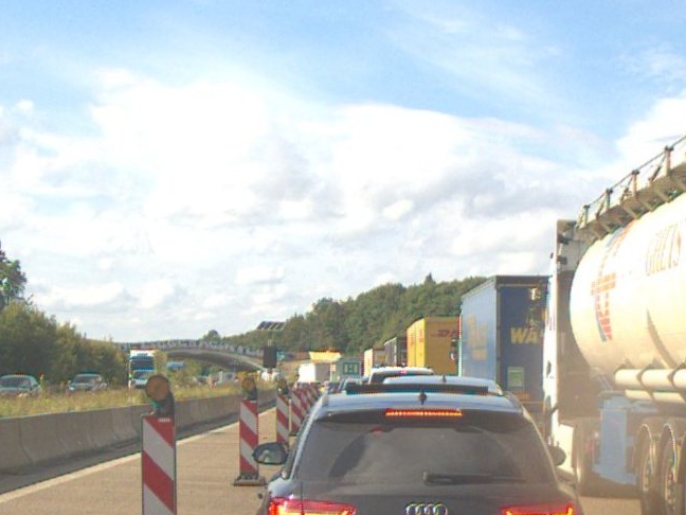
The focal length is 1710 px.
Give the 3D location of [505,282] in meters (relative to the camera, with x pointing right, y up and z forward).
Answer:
(4.04, -0.58, 42.51)

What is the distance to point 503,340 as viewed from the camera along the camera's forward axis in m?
42.1

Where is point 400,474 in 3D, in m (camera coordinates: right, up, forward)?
(0.29, -1.03, 8.46)

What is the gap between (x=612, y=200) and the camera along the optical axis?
21.1m

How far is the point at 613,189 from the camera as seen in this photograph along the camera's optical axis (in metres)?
21.2

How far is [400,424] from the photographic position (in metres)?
8.50

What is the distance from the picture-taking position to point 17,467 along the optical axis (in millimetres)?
27577

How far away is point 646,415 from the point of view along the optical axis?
19092mm

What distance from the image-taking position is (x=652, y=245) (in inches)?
705

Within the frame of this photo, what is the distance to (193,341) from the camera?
13.7 m

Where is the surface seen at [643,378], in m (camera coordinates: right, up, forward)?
(3.29, -1.26, 18.57)

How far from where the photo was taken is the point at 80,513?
19459 millimetres
